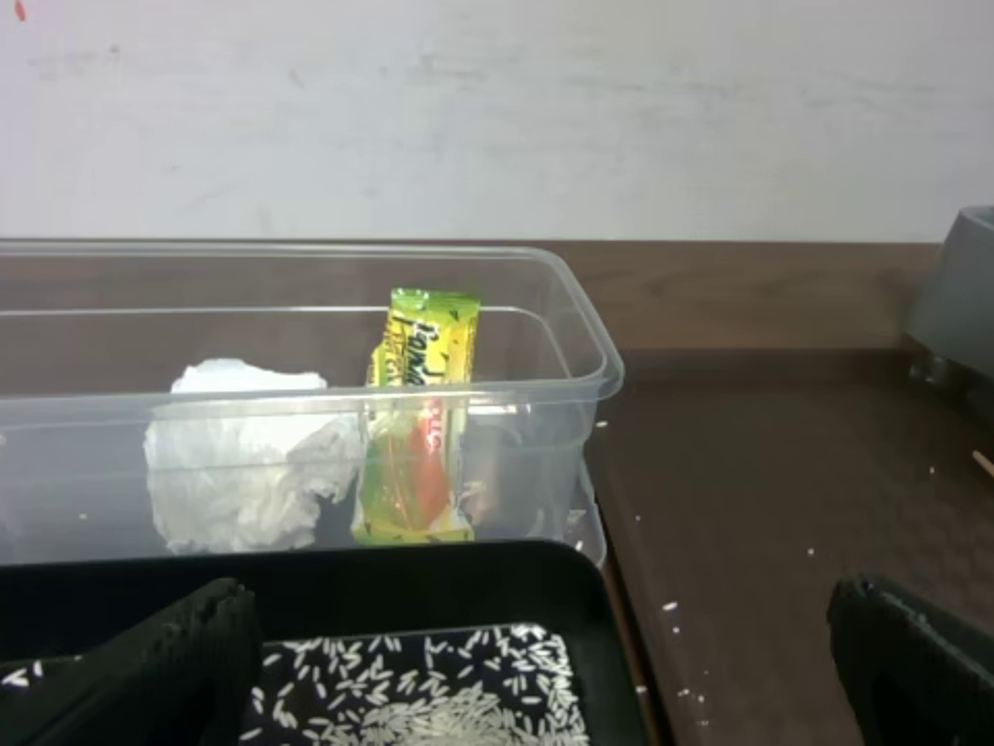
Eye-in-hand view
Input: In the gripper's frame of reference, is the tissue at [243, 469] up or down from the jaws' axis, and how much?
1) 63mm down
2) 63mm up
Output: 1
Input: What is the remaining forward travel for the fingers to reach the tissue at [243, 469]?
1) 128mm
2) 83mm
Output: 1
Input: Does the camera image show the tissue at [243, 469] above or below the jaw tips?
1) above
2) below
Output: 1
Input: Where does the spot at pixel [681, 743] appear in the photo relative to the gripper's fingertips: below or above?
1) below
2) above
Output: 1
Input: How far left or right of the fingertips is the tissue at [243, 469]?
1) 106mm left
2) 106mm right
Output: 1
